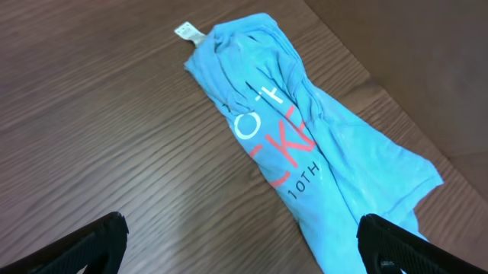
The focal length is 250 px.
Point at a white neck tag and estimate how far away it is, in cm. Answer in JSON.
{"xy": [187, 30], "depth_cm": 35.0}
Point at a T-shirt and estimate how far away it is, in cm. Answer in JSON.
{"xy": [305, 129], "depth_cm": 32.9}
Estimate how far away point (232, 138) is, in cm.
31.5
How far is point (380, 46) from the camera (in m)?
0.347
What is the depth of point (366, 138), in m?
0.346
